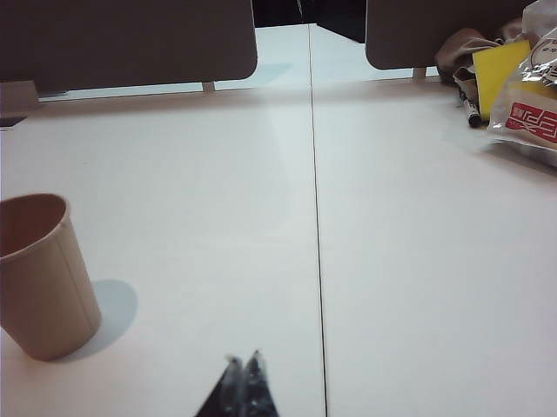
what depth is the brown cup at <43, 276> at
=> The depth is 232 millimetres.
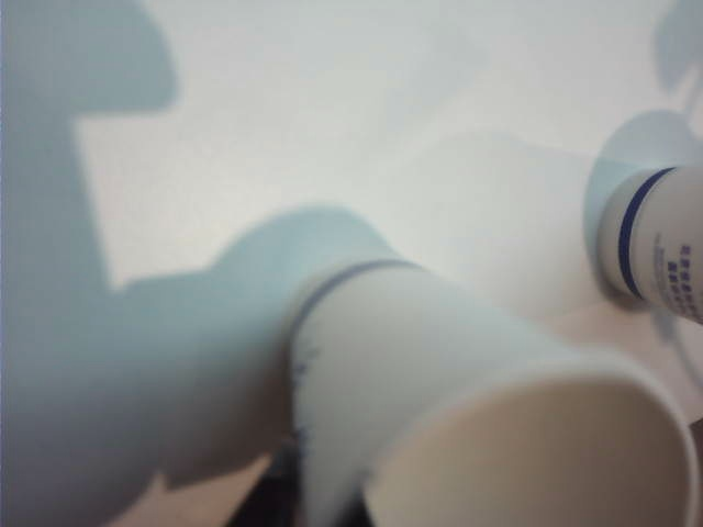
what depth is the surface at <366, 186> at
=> The depth is 155 millimetres.
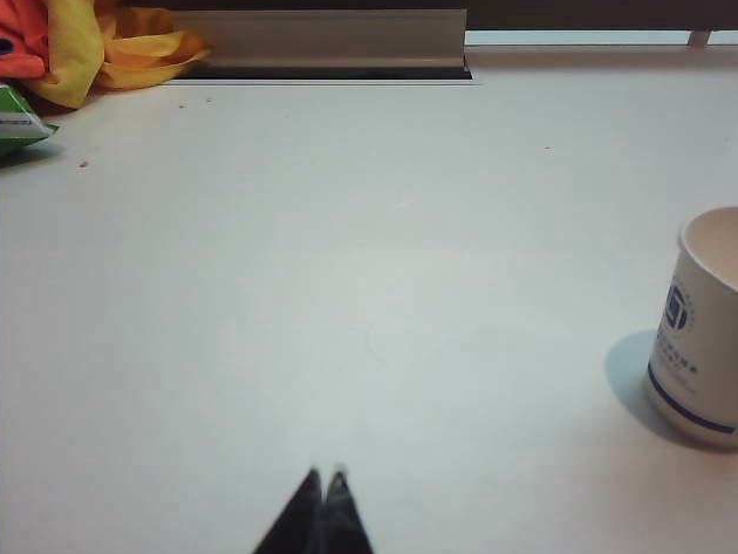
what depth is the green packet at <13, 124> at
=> The depth is 456 millimetres.
